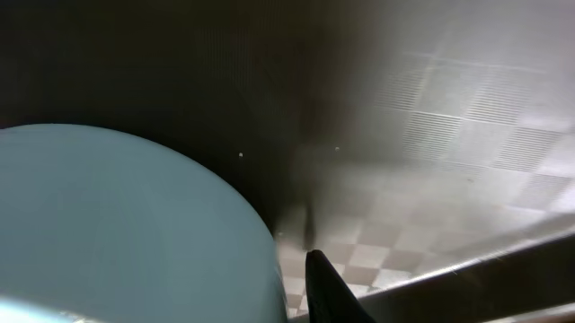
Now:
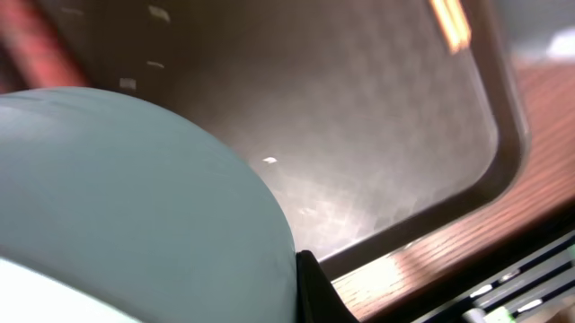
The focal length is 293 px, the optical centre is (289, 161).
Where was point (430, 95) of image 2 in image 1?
out of view
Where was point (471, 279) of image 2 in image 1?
out of view
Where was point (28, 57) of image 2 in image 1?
out of view
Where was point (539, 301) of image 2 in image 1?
out of view
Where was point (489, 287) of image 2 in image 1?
out of view
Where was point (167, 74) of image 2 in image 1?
out of view
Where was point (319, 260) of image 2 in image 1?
[305, 311]
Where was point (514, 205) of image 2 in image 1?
out of view
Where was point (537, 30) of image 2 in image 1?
out of view
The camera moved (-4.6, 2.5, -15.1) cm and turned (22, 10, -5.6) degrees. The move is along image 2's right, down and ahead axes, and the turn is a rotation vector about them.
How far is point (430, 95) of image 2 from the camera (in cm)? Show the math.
In image 1: out of view, so can't triangulate
Estimated depth ≈ 20.9 cm
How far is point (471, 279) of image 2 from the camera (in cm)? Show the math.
In image 1: out of view, so can't triangulate
Estimated depth ≈ 24.8 cm
